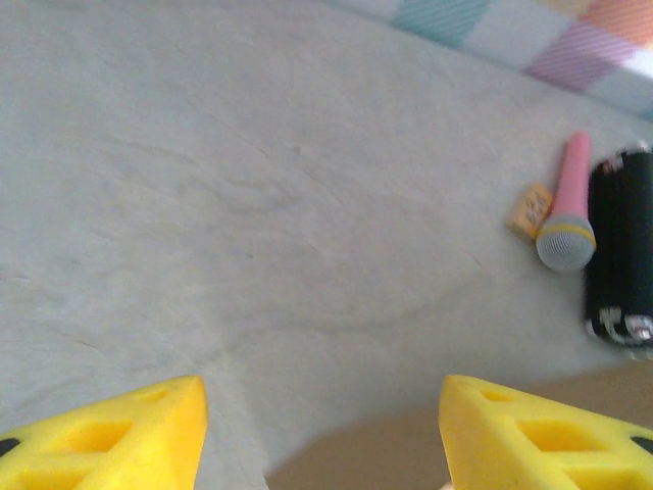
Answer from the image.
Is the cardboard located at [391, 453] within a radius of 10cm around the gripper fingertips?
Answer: no
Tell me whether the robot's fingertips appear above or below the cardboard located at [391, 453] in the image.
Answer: above
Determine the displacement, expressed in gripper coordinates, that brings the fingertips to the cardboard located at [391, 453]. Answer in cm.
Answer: right by 5.8cm, down by 22.9cm and forward by 15.5cm
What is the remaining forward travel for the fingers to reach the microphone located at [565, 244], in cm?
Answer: 27.6cm
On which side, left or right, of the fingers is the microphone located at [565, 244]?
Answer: right
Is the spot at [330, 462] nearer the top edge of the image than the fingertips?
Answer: no
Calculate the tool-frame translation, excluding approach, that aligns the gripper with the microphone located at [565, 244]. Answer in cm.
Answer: right by 23.6cm and down by 9.4cm
